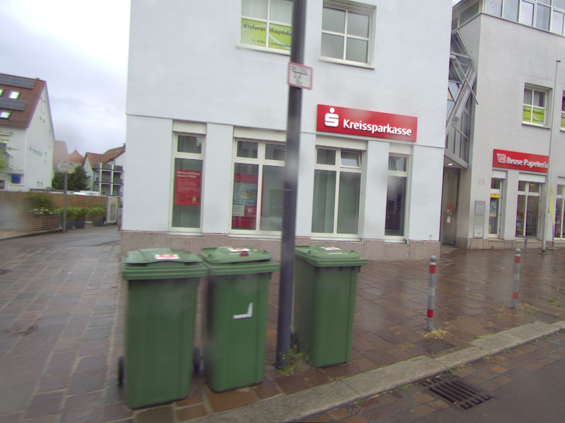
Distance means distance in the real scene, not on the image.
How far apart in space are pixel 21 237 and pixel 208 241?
769 cm

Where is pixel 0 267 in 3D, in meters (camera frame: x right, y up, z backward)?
(-5.43, -1.03, -7.06)

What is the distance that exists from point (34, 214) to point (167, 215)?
964 centimetres

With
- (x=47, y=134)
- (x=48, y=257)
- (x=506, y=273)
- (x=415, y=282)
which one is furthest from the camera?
(x=47, y=134)

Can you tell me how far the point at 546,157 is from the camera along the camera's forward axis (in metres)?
12.0

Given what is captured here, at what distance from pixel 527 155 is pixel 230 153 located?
481 inches

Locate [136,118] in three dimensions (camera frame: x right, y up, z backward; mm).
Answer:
(-3394, 2089, -8330)

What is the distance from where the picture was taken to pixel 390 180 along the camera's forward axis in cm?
993

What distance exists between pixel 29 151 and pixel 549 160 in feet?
144

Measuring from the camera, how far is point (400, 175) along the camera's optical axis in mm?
9862

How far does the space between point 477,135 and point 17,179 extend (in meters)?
40.1

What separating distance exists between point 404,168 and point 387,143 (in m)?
0.91

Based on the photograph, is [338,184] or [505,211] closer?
[338,184]

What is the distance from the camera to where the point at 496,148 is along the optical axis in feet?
42.9

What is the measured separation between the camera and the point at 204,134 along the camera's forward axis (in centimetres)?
857

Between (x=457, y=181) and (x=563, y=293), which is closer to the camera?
(x=563, y=293)

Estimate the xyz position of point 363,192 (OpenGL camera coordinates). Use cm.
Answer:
(220, 49, -938)

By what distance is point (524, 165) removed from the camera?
44.2 ft

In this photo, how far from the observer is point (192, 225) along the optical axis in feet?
29.0

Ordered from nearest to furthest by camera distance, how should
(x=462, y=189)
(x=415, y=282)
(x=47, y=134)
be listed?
(x=415, y=282)
(x=462, y=189)
(x=47, y=134)

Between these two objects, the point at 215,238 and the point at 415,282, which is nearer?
the point at 215,238

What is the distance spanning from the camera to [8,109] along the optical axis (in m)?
36.0

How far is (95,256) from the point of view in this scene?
8.34 metres
